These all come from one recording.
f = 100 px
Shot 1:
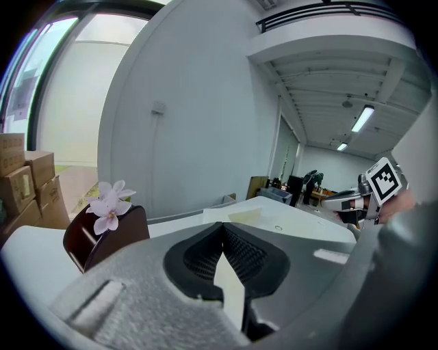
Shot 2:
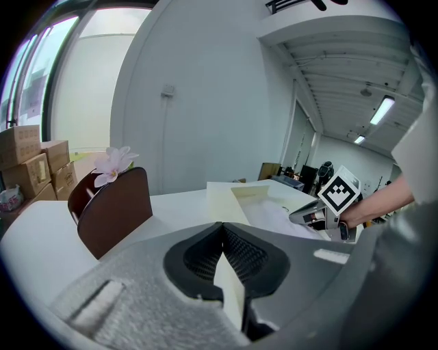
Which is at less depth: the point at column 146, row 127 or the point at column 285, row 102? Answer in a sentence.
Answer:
Comparing the point at column 146, row 127 and the point at column 285, row 102, the smaller distance from the camera belongs to the point at column 146, row 127.
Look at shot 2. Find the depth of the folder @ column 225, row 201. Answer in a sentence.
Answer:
Along the camera's viewing axis, the folder @ column 225, row 201 is 8.8 inches out.
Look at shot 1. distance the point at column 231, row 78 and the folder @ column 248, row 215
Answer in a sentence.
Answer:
The direct distance between the point at column 231, row 78 and the folder @ column 248, row 215 works out to 51.5 inches.
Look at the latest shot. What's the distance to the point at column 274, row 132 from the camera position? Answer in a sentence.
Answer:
The distance between the camera and the point at column 274, row 132 comes out to 55.8 inches.
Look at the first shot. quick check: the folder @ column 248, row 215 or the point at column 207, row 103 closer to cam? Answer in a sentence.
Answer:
Between the folder @ column 248, row 215 and the point at column 207, row 103, the one that comes first in depth is the folder @ column 248, row 215.
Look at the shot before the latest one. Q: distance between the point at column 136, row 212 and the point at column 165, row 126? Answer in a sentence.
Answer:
The distance separating the point at column 136, row 212 and the point at column 165, row 126 is roughly 28.2 inches.
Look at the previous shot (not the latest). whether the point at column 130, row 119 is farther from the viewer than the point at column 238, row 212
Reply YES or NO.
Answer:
YES
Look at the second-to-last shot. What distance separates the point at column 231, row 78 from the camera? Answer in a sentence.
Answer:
From the lens, the point at column 231, row 78 is about 35.0 inches away.
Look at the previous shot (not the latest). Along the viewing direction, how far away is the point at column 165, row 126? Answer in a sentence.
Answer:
The scene depth at the point at column 165, row 126 is 26.3 inches.
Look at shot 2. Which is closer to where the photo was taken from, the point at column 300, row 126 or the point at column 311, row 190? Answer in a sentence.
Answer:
Comparing the point at column 300, row 126 and the point at column 311, row 190, the smaller distance from the camera belongs to the point at column 300, row 126.
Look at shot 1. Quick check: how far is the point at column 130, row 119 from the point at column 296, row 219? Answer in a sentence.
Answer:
The point at column 130, row 119 and the point at column 296, row 219 are 43.9 inches apart.
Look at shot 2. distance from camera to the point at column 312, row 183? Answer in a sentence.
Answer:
The point at column 312, row 183 appears at a camera distance of 85.0 inches.
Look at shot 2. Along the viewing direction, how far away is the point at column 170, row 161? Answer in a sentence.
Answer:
The distance between the lens and the point at column 170, row 161 is 30.8 inches.
